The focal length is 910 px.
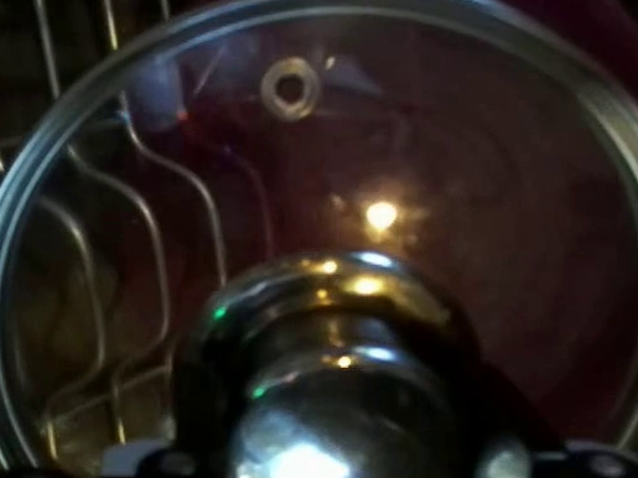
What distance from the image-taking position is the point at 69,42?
1.012 ft

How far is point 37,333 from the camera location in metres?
0.278

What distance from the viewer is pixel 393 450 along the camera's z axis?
0.432 ft

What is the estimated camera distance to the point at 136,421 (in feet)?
1.026

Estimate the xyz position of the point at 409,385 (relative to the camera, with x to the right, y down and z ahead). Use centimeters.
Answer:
(1.4, 2.3, 14.5)

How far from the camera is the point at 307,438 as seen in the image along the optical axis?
0.469 ft

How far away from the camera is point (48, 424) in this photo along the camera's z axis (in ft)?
0.915

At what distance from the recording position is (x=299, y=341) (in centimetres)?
15.0

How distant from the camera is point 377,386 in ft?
0.472

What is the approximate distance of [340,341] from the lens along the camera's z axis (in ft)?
0.491
